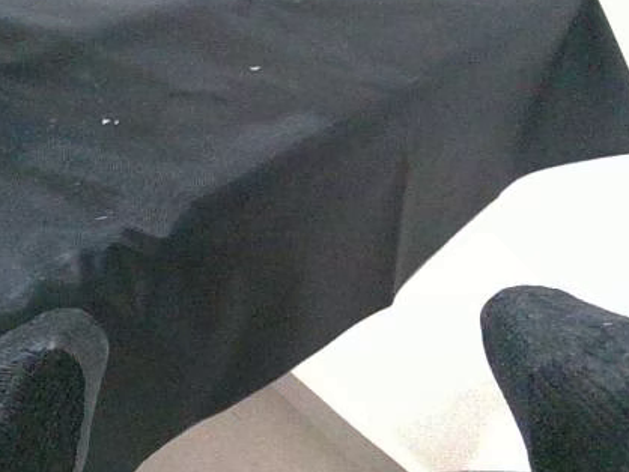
nearer to lens (point (325, 414) / point (95, 35)):
Point (95, 35).
point (358, 408) observed depth:
33 in.
farther object (point (388, 175) | point (131, 151)):
Point (388, 175).
point (45, 33) depth from viewpoint:
9 in.
depth of point (328, 116):
9 in.
